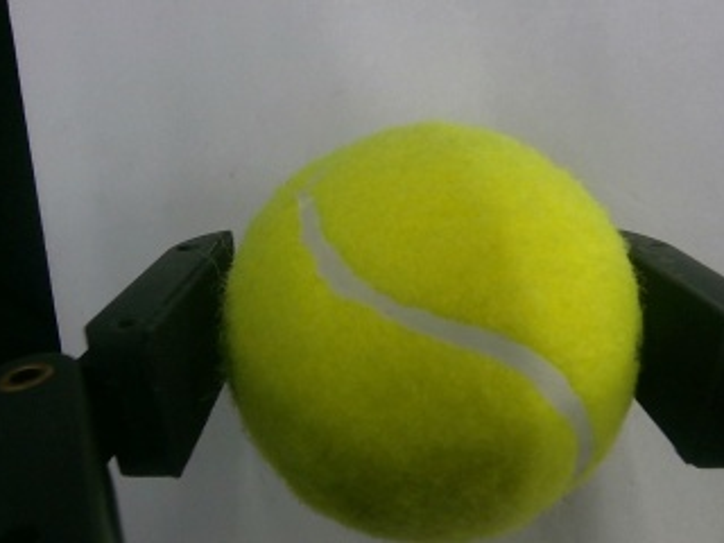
- In this picture, how far from the camera is the tennis ball at [428, 331]?
- 2.5 in.
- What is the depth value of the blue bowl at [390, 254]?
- Blue bowl not visible.
